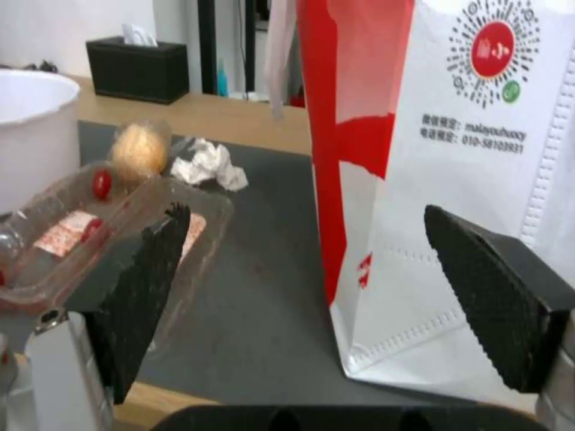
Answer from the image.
From where the camera is, is pixel (253,342) the more distant one compared to the tray at (120,222)? Return a boolean.
false
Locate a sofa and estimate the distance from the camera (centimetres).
There isn't a sofa in this view.
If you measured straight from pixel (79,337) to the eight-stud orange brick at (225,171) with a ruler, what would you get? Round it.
I can't tell, because I don't see any eight-stud orange brick.
